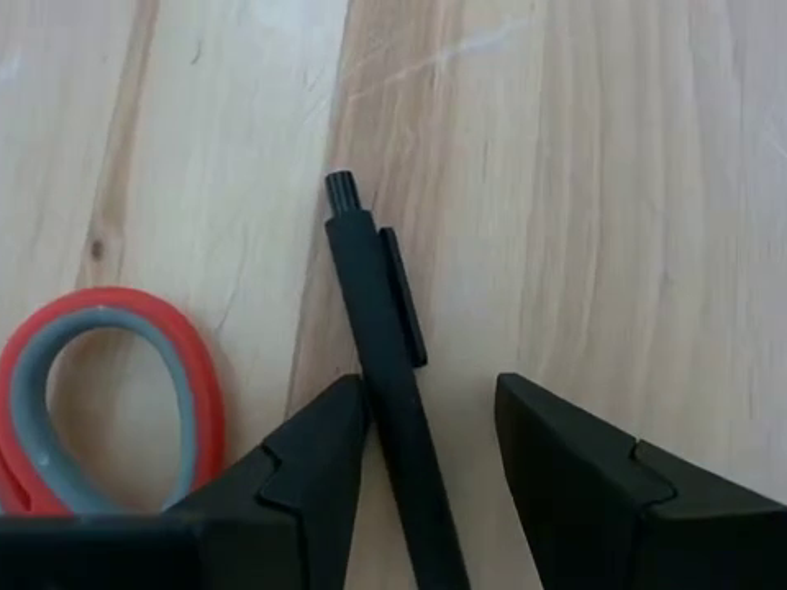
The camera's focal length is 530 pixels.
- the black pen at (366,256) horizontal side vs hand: left
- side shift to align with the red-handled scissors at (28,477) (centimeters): left 6.6
